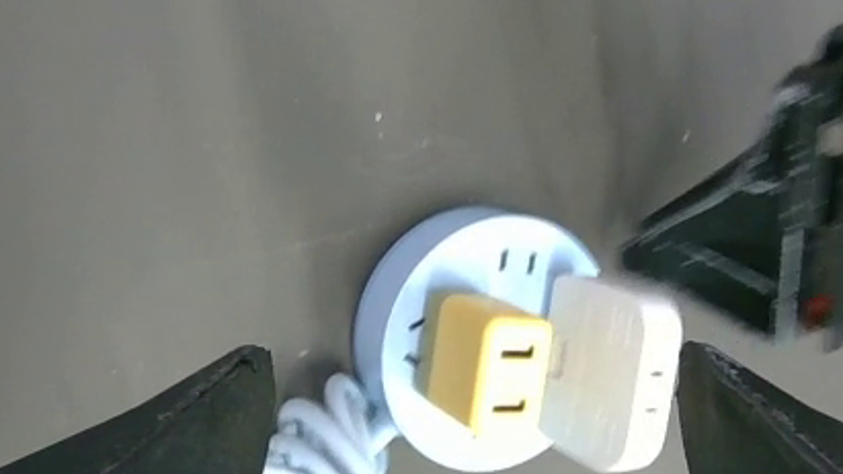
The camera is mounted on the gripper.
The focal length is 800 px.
**Question:** Which horizontal direction in the image must a gripper holding the yellow plug at <483, 372> go to deliver it to the white plug at <618, 333>, left or right?
**Answer:** right

**Question:** To measure how far the white plug at <618, 333> is from the gripper, holding the tape's zero end at the white plug at <618, 333>, which way would the tape run as seen from the camera, right or left?
**Answer:** left

